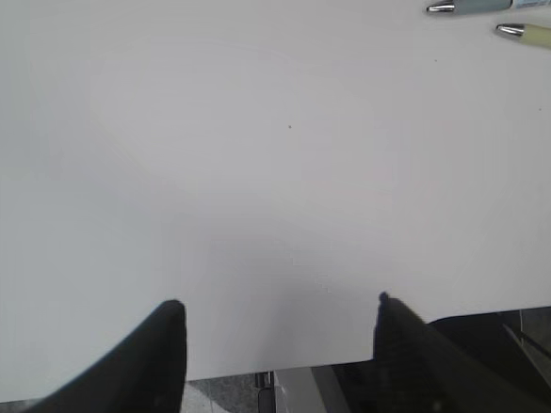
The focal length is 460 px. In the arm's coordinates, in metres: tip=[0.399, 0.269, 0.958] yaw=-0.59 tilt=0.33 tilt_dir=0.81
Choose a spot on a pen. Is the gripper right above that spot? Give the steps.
Pen: at (533, 35)
Going straight down, the gripper lands at: (258, 243)
Error right in the picture ≈ 0.182 m
Error up in the picture ≈ 0.143 m
Picture right, in the arm's axes = (cos(yaw), sin(yaw)) = (cos(-0.59), sin(-0.59)) = (0.831, -0.556)
Picture up, in the arm's axes = (-sin(yaw), cos(yaw)) = (0.556, 0.831)
Move = error right × picture right + error up × picture up = 0.182 × (0.831, -0.556) + 0.143 × (0.556, 0.831) = (0.231, 0.018) m
Goal = tip + move = (0.399, 0.269) + (0.231, 0.018) = (0.630, 0.287) m
Distance to move = √(0.231² + 0.018²) = 0.232 m
Lined up (within 0.02 m)? 0.232 ≥ 0.02, so no
